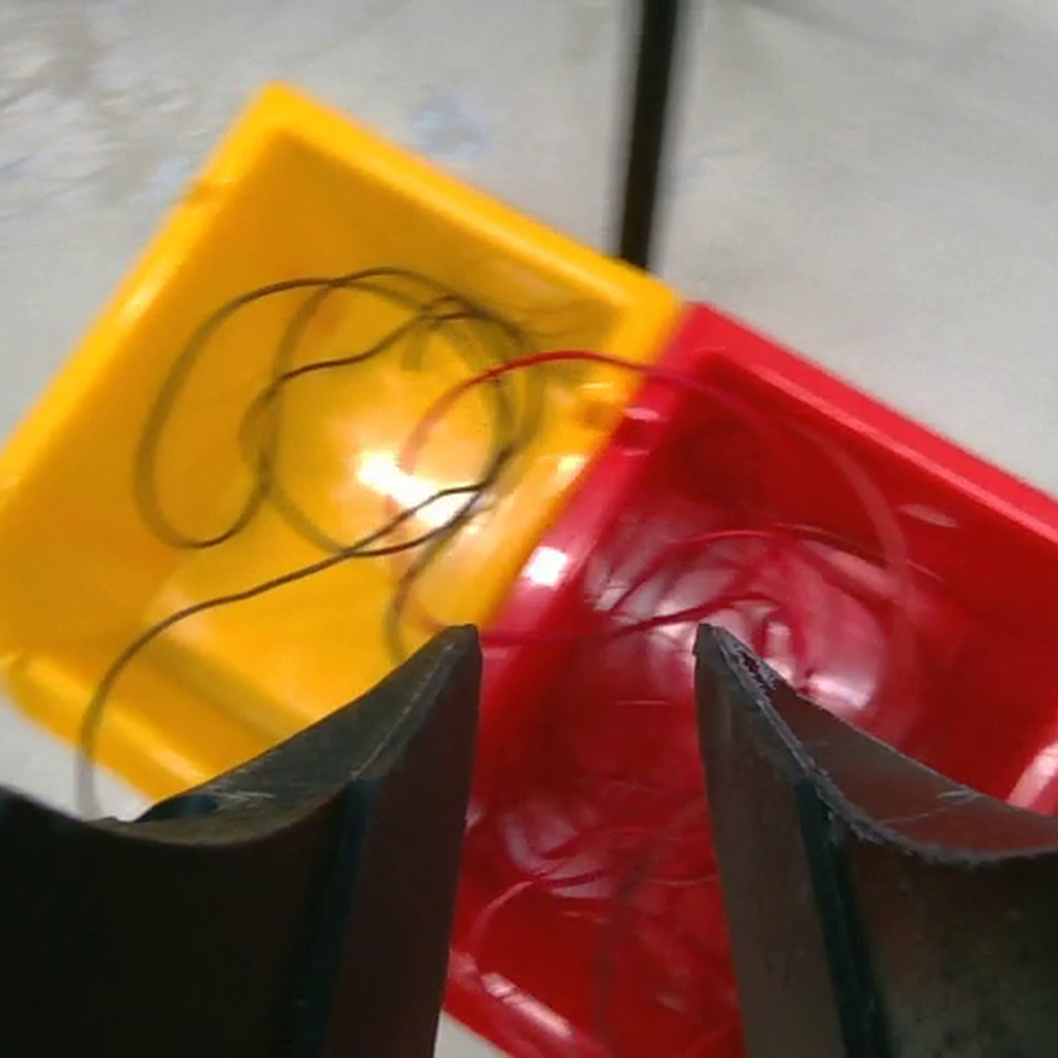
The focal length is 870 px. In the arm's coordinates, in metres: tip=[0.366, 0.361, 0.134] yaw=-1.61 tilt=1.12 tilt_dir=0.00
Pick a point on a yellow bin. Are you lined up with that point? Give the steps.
Yellow bin: at (58, 567)
Spot straight below the gripper: (617, 691)
Offset right in the image: about -0.136 m
Offset up in the image: about 0.026 m
Image right, in the arm's axes = (cos(yaw), sin(yaw)) = (cos(-1.61), sin(-1.61)) = (-0.039, -0.999)
Image up, in the arm's axes = (-sin(yaw), cos(yaw)) = (0.999, -0.039)
Move = offset right * image right + offset up * image up = -0.136 * (-0.039, -0.999) + 0.026 * (0.999, -0.039) = (0.031, 0.135) m
New position = tip + move = (0.366, 0.361) + (0.031, 0.135) = (0.397, 0.496) m
Length of the move = sqrt(0.031^2 + 0.135^2) = 0.139 m
Lined up (within 0.02 m)? 0.139 >= 0.02, so no
